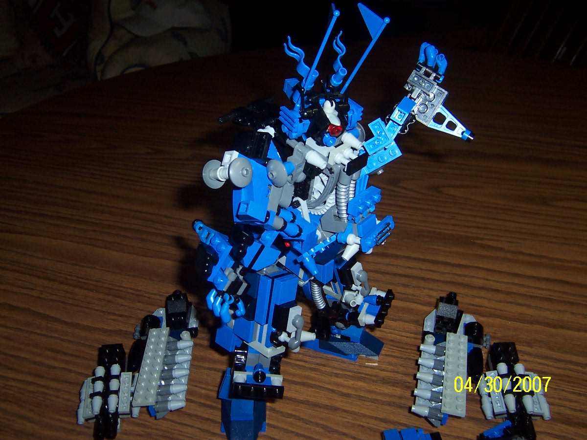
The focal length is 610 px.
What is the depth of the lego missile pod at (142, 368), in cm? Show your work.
Opposite edges: (76, 422), (198, 331)
Physical size ~ 12.5 cm
Size in pixels = sqrt((198 - 76)**2 + (422 - 331)**2) = 152 px
Depth = focal length * physical size / size in pixels = 610 * 12.5 / 152 = 50.2 cm
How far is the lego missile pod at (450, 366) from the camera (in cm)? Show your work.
Opposite edges: (456, 294), (431, 424)
Physical size ~ 10.5 cm
Size in pixels = sqrt((456 - 431)**2 + (424 - 294)**2) = 132 px
Depth = focal length * physical size / size in pixels = 610 * 10.5 / 132 = 48.5 cm
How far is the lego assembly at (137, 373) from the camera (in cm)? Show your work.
Opposite edges: (76, 419), (198, 327)
Physical size ~ 12.6 cm
Size in pixels = sqrt((198 - 76)**2 + (419 - 327)**2) = 153 px
Depth = focal length * physical size / size in pixels = 610 * 12.6 / 153 = 50.2 cm
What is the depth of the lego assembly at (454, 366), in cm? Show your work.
Opposite edges: (456, 293), (431, 424)
Physical size ~ 10.6 cm
Size in pixels = sqrt((456 - 431)**2 + (424 - 293)**2) = 133 px
Depth = focal length * physical size / size in pixels = 610 * 10.6 / 133 = 48.6 cm
